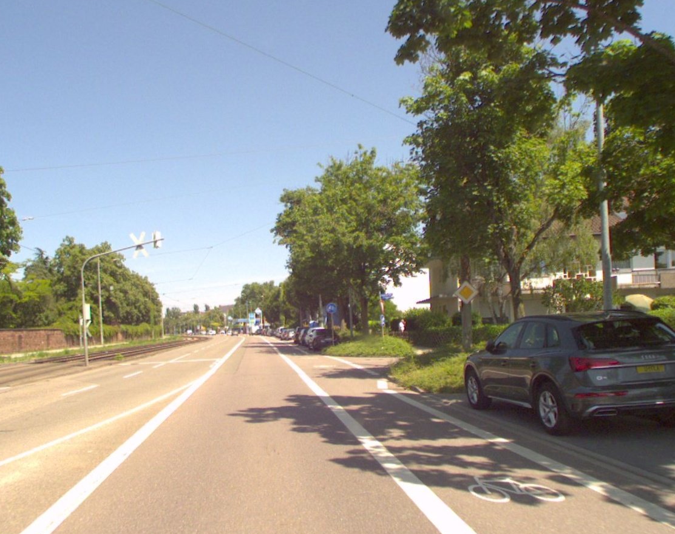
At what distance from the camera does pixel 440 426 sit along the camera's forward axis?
9.22 meters

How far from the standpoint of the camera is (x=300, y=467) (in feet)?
20.8

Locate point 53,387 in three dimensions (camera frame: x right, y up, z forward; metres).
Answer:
(-8.67, -3.61, 16.61)

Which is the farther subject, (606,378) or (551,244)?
(551,244)

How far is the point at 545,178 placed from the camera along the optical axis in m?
17.6

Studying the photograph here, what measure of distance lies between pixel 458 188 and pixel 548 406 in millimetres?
10275

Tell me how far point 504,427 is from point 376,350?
900 inches

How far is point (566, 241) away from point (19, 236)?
33025 mm

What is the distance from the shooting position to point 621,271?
4017 centimetres

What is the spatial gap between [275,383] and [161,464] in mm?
10396

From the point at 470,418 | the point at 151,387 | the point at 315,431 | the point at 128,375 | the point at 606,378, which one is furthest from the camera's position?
the point at 128,375

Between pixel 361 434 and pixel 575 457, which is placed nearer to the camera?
pixel 575 457

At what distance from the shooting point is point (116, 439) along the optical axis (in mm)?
7766

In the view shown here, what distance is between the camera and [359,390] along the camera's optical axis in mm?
14754

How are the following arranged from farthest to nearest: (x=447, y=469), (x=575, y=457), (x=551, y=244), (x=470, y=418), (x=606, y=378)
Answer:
(x=551, y=244), (x=470, y=418), (x=606, y=378), (x=575, y=457), (x=447, y=469)

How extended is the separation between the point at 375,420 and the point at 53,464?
5307 mm

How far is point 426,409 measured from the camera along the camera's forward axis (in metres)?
11.4

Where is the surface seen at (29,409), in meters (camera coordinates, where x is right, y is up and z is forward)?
(-6.68, -3.01, 11.68)

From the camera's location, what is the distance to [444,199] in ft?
57.1

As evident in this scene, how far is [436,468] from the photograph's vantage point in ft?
20.9

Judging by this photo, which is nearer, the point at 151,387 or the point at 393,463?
the point at 393,463

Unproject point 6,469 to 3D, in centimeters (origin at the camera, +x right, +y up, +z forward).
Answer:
(-382, -229, 612)

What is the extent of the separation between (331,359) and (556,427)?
771 inches
